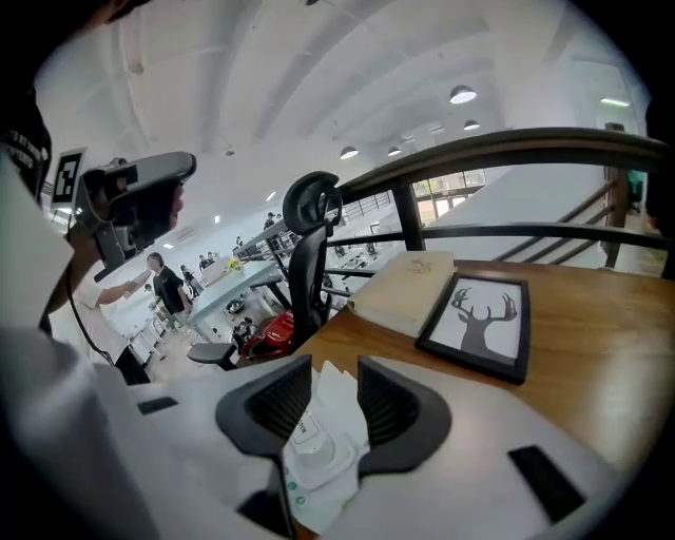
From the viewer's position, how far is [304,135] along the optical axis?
385.6cm

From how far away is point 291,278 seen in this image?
336 millimetres

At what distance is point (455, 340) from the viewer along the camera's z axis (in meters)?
0.183

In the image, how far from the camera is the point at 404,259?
37.2cm

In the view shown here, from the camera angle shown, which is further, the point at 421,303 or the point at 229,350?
the point at 229,350

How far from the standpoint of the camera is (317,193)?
0.406m

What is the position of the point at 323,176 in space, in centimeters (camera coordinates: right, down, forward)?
(-3.9, -24.8, 37.3)

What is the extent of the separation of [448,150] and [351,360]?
49.7 cm

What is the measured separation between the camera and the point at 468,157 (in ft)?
0.833

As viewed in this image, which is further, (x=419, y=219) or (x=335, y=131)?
(x=335, y=131)

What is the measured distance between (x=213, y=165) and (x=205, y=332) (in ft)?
14.032

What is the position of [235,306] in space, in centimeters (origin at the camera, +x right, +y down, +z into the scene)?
(-187.3, 60.8, 259.4)

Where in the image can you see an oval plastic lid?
(304, 452)

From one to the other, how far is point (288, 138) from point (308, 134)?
0.629m

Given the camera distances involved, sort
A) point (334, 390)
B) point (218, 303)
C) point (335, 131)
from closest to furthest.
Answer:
point (334, 390) → point (218, 303) → point (335, 131)

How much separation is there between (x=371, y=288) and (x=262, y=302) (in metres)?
2.664

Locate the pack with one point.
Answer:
(335, 417)

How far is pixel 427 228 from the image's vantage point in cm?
44.9

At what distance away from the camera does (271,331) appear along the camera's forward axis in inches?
29.87
